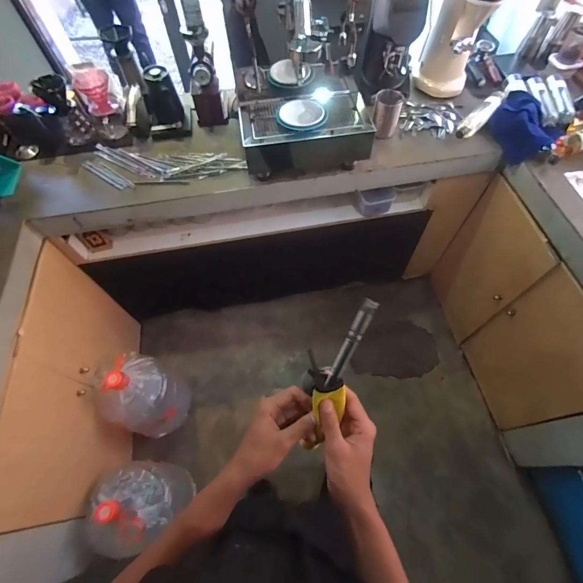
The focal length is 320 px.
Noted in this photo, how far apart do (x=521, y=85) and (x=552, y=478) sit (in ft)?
5.069

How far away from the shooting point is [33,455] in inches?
36.84

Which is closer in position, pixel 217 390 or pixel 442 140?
pixel 442 140

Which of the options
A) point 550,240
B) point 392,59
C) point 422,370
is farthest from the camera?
point 422,370

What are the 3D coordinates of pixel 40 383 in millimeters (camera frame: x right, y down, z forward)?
(-788, 290, 1015)

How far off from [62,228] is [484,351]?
5.974ft

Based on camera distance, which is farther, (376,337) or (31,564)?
(376,337)

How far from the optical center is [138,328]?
174.8 cm

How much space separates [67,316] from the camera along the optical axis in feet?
3.961

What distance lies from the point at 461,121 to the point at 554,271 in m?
0.633

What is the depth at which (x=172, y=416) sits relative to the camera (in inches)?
56.70

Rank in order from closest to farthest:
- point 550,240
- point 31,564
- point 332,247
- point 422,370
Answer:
point 31,564, point 550,240, point 422,370, point 332,247

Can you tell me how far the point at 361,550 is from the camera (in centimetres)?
39.1

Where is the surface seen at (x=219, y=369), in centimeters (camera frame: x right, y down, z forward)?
(-38.1, 41.1, 170.6)

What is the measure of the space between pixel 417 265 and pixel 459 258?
0.299 meters

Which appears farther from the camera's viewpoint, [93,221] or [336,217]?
[336,217]

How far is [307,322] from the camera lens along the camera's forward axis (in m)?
1.826

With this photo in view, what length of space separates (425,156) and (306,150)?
0.438 meters

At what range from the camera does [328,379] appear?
43.6 centimetres

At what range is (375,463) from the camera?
4.949ft

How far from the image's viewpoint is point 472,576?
4.204ft

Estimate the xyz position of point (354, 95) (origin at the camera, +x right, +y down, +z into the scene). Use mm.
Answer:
(212, -660, 1092)

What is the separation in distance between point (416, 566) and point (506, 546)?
1.216ft
